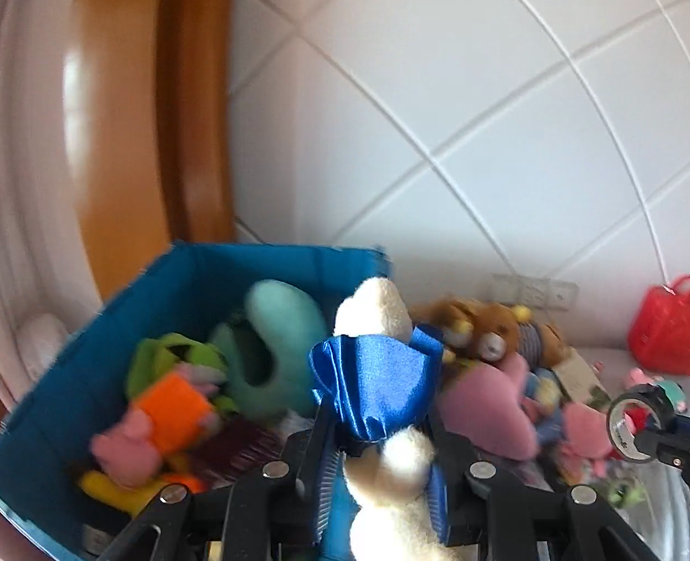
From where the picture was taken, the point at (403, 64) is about 59.7 cm away.
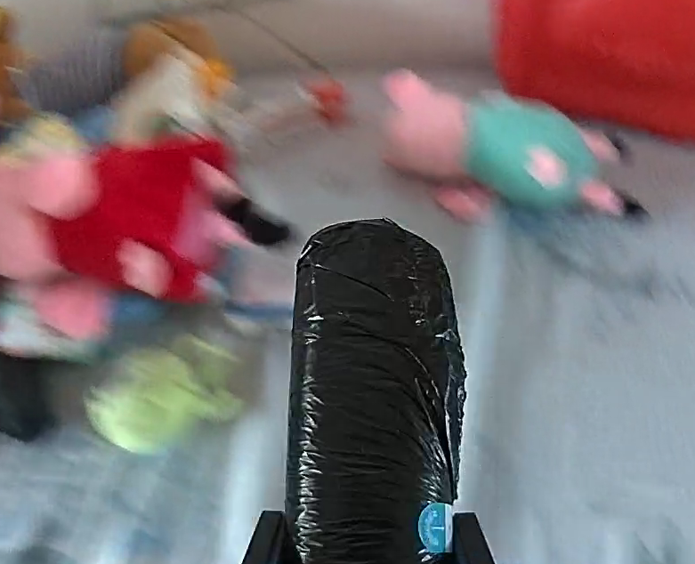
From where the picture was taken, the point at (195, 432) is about 33.4 cm away.
